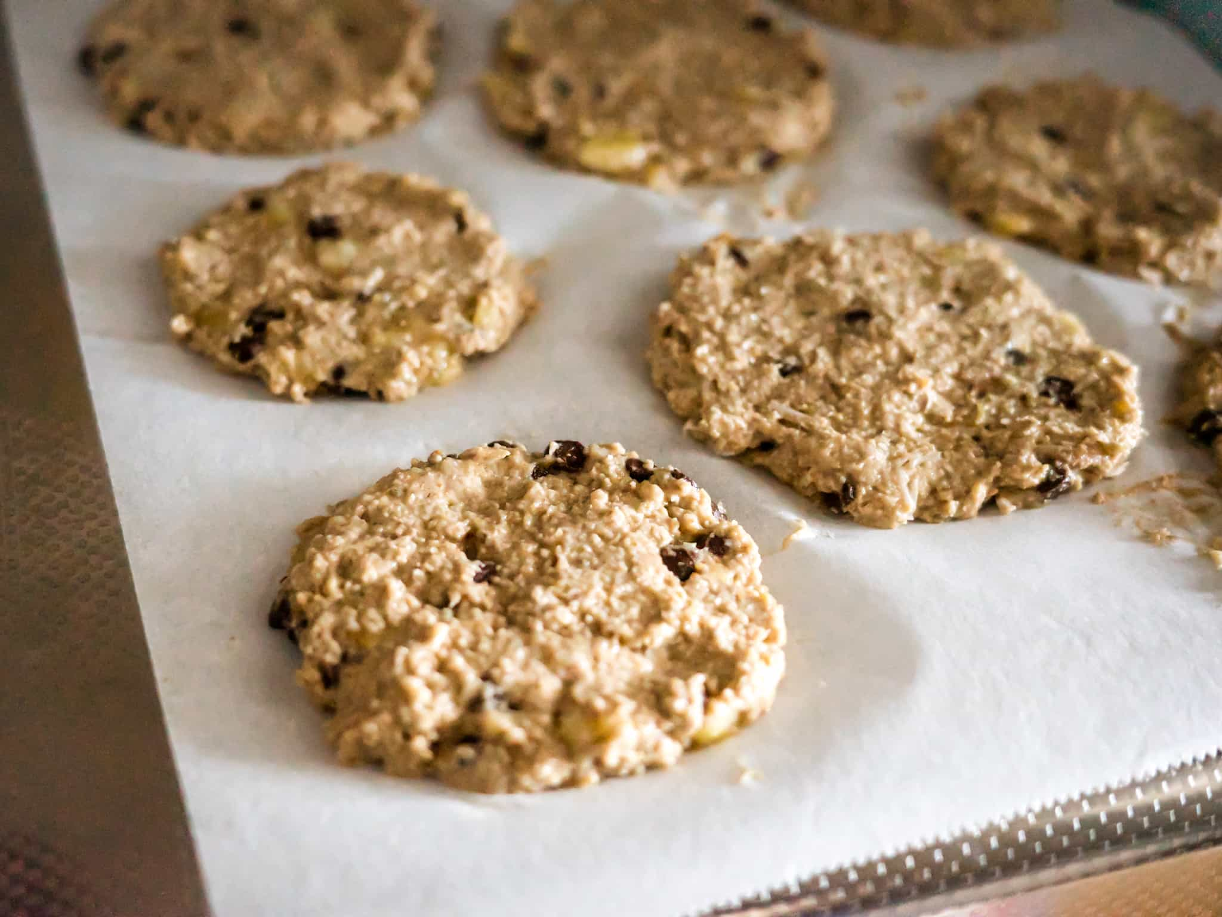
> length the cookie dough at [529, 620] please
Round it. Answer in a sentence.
End to end, the cookie dough at [529, 620] spans about 7 centimeters.
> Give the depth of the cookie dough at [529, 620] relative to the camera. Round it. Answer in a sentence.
The depth of the cookie dough at [529, 620] is 24 centimeters.
